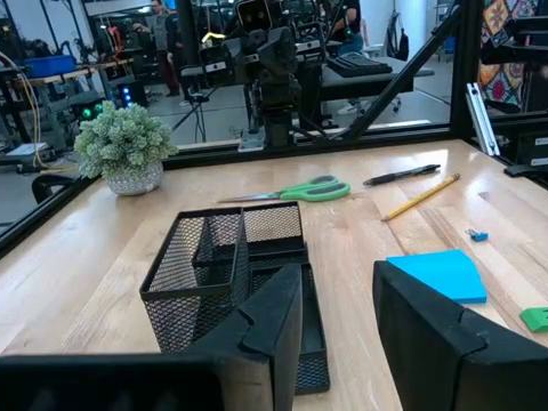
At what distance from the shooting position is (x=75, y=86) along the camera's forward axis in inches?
197.51

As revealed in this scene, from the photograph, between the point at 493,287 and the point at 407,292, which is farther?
the point at 493,287

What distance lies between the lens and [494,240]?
38.7cm

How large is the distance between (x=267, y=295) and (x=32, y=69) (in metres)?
5.039

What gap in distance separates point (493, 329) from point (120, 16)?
5788 millimetres

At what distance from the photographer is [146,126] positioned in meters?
0.593

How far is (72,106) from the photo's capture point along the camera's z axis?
15.745 ft

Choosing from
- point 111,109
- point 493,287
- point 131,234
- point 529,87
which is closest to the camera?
point 493,287

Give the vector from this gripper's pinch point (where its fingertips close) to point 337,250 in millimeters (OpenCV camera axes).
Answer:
(53, 30, 302)

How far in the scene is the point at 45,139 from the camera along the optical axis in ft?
14.273

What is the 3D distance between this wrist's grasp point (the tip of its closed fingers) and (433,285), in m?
0.257

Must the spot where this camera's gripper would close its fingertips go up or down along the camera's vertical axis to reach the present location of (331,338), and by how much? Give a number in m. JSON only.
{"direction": "down", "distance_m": 0.088}

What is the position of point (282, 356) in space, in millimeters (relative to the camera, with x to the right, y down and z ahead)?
(2, 30, 73)

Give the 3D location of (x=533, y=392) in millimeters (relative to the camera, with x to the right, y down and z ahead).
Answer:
(31, 22, 41)

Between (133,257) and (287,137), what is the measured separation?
15.57 inches

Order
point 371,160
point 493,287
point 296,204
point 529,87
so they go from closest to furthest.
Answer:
1. point 493,287
2. point 296,204
3. point 371,160
4. point 529,87

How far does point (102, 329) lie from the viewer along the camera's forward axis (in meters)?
0.343

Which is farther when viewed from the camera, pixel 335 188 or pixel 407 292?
pixel 335 188

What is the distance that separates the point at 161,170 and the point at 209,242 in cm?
34.1

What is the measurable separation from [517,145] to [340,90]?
592 mm

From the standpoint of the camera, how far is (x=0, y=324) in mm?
367

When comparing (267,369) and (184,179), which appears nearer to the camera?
(267,369)

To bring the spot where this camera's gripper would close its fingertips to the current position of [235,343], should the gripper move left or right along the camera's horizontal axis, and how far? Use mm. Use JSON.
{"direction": "left", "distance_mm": 24}

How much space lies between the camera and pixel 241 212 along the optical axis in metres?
0.297

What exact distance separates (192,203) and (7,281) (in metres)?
0.244

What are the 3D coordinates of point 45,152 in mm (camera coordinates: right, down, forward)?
(-2470, -574, 4169)

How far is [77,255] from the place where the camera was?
47.6 cm
